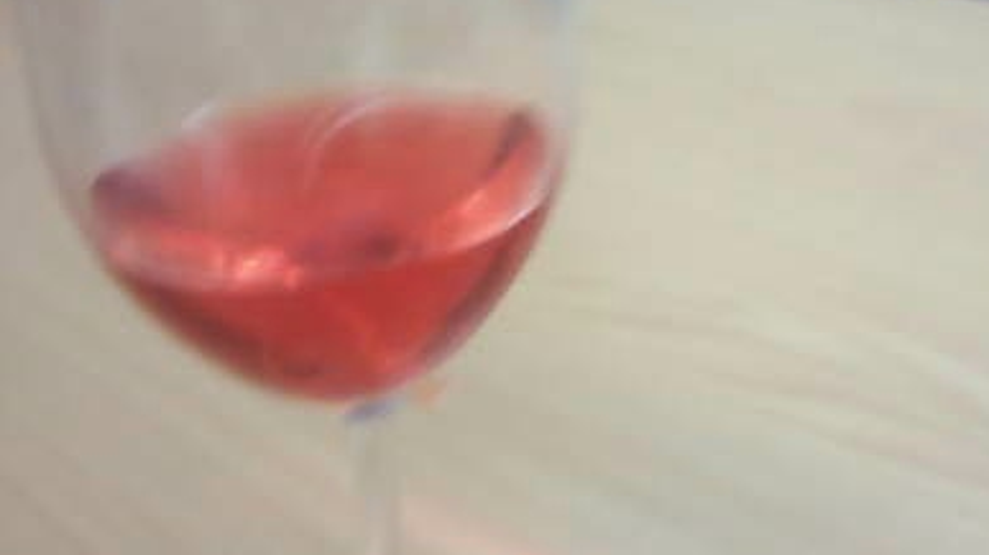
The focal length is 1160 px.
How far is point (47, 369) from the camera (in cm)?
36.0
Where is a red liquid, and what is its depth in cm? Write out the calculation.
Pixel: (325, 239)
Edge pixels: (100, 246), (530, 246)
Size in the image = 530 − 100 = 430 px
Actual size ≈ 6.0 cm
Distance from the camera = focal length × actual size / size in the image = 1160 × 6.0 / 430 = 16.2 cm
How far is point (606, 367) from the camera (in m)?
0.364
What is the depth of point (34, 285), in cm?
40.2
